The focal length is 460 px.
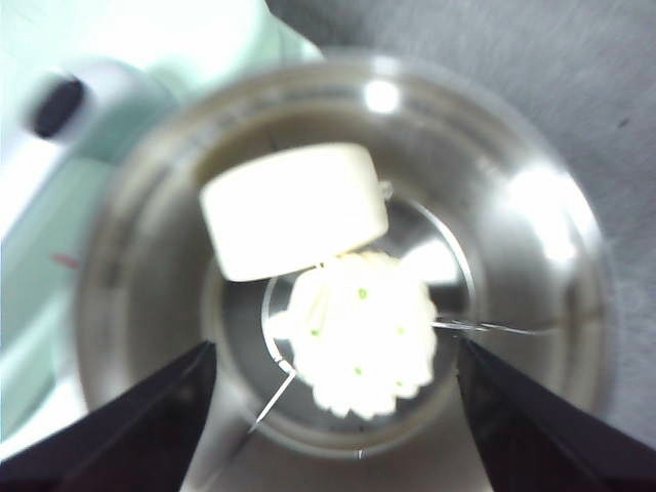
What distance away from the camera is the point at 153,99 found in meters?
0.171

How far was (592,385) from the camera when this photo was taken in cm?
12.9

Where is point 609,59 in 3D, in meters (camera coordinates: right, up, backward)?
(0.161, 0.109, -0.273)

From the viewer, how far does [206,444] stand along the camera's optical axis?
0.178m

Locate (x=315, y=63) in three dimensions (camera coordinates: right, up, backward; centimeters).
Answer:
(-0.6, 5.0, -12.8)

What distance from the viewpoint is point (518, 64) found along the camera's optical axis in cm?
27.5

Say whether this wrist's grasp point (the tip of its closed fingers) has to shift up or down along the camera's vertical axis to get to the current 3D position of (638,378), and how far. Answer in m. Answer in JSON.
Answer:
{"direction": "down", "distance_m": 0.047}

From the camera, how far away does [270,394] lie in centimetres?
20.1

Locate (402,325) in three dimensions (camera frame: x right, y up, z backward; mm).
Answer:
(21, -26, -147)

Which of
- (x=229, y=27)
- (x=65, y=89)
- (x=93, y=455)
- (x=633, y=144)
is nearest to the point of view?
(x=93, y=455)

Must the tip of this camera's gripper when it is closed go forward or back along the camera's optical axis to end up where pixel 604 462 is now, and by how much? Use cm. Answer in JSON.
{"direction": "back", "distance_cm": 5.4}

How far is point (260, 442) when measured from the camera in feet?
0.638

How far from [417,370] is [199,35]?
15.2 cm

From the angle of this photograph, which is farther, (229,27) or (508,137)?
(229,27)

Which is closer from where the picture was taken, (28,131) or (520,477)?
(520,477)

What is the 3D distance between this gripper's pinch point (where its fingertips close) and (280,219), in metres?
0.048

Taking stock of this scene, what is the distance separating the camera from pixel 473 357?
0.354ft

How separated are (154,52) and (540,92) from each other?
213mm

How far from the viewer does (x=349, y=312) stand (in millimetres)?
144

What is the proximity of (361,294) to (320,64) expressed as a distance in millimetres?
69

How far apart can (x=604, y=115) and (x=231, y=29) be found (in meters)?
0.217

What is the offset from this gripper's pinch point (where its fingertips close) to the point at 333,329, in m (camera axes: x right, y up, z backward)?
(-0.002, 0.003, -0.023)

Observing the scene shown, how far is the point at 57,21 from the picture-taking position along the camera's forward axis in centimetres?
18.8

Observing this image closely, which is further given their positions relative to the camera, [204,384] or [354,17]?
[354,17]

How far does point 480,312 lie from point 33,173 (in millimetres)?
166

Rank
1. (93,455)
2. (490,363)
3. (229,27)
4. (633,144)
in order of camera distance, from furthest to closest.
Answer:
(633,144), (229,27), (490,363), (93,455)

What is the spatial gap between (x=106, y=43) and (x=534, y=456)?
20.2 centimetres
